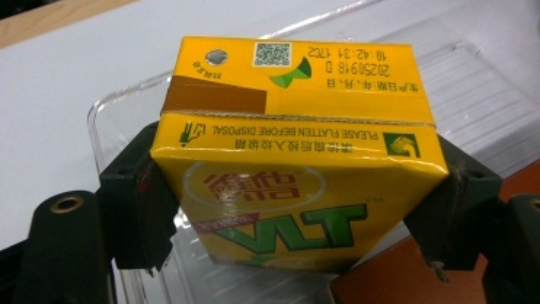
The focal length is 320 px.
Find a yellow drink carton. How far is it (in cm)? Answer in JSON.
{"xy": [294, 152], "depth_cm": 6.9}
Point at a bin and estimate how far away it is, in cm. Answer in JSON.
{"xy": [483, 79], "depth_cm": 22.6}
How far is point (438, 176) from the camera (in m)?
0.069
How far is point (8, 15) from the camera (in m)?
1.221
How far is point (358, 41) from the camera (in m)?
0.254
